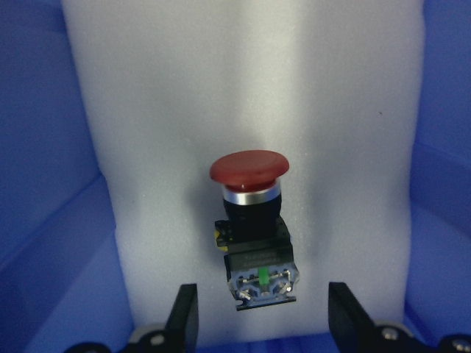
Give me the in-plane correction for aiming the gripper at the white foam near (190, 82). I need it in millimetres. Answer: left by 36 / up by 103
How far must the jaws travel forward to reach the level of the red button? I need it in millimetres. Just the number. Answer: 9
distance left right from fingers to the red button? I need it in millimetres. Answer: left by 7
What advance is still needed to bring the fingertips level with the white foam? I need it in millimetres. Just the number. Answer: 26
